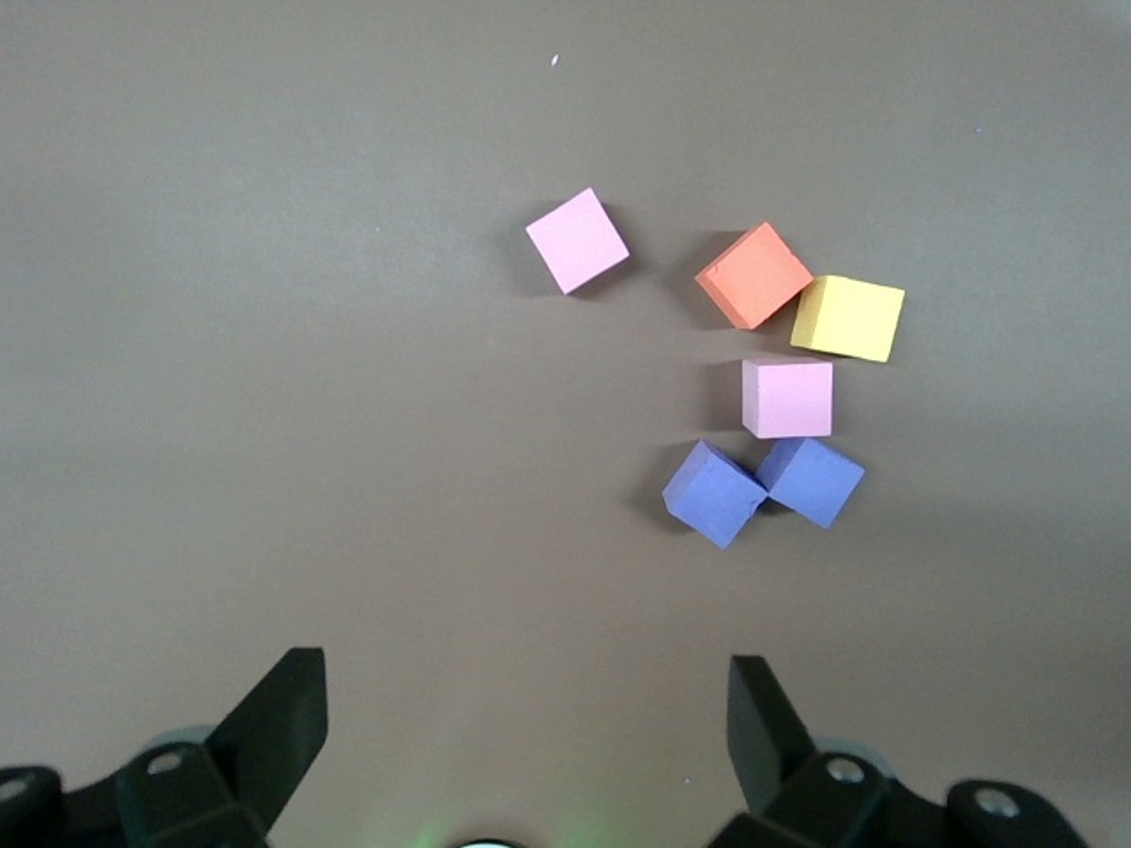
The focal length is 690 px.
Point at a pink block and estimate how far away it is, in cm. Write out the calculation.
Pixel: (578, 242)
Opposite edges: (559, 209), (598, 274)
Size in pixels = √((598 - 559)² + (274 - 209)²) = 76 px
Actual size ≈ 5.9 cm
Depth = focal length × actual size / size in pixels = 690 × 5.9 / 76 = 53.6 cm
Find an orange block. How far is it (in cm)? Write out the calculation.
Pixel: (751, 281)
Opposite edges: (730, 249), (780, 308)
Size in pixels = √((780 - 730)² + (308 - 249)²) = 77 px
Actual size ≈ 6.2 cm
Depth = focal length × actual size / size in pixels = 690 × 6.2 / 77 = 55.6 cm
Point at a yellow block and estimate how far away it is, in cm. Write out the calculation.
Pixel: (845, 317)
Opposite edges: (799, 307), (894, 327)
Size in pixels = √((894 - 799)² + (327 - 307)²) = 97 px
Actual size ≈ 7.7 cm
Depth = focal length × actual size / size in pixels = 690 × 7.7 / 97 = 54.8 cm
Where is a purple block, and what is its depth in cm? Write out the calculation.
Pixel: (713, 495)
Opposite edges: (679, 470), (747, 520)
Size in pixels = √((747 - 679)² + (520 - 470)²) = 84 px
Actual size ≈ 7.2 cm
Depth = focal length × actual size / size in pixels = 690 × 7.2 / 84 = 59.1 cm
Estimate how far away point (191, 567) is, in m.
0.660
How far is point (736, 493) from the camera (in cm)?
57.4
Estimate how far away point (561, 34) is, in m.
0.568
